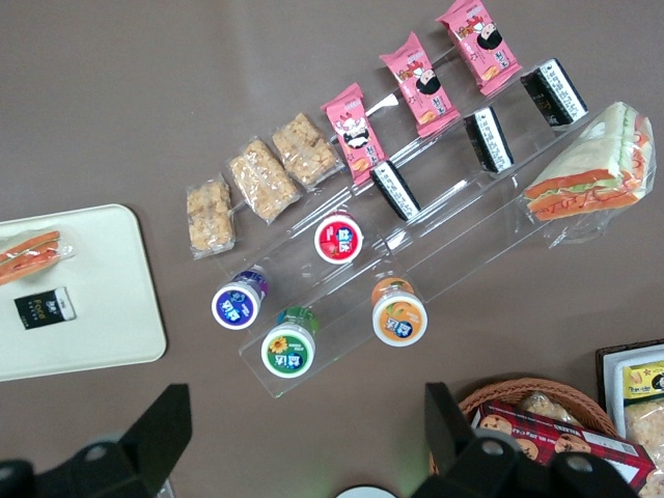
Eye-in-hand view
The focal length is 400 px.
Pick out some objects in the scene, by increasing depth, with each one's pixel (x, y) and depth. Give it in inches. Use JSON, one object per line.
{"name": "wrapped sandwich", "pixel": [610, 165], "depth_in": 13.8}
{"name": "small round jar", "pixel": [399, 319], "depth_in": 15.9}
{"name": "small round jar", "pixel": [288, 350], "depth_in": 16.4}
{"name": "black wrapped snack", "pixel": [549, 85], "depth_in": 17.5}
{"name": "black wrapped snack", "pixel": [482, 127], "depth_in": 17.9}
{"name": "small round jar", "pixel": [338, 239], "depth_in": 17.9}
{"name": "black wrapped snack", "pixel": [393, 187], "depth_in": 18.4}
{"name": "small round jar", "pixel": [236, 305], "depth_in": 18.6}
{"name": "pink snack packet", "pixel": [468, 23], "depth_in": 19.9}
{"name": "pink snack packet", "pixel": [421, 89], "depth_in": 20.5}
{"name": "pink snack packet", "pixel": [346, 113], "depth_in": 20.8}
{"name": "red cookie box", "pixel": [540, 437], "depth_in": 22.4}
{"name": "clear plastic display rack", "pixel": [469, 216], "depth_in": 24.0}
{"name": "brown wicker basket", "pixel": [584, 409], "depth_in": 24.1}
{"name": "white tray", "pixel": [614, 363], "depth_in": 24.3}
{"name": "white tray", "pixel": [107, 279], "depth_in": 25.7}

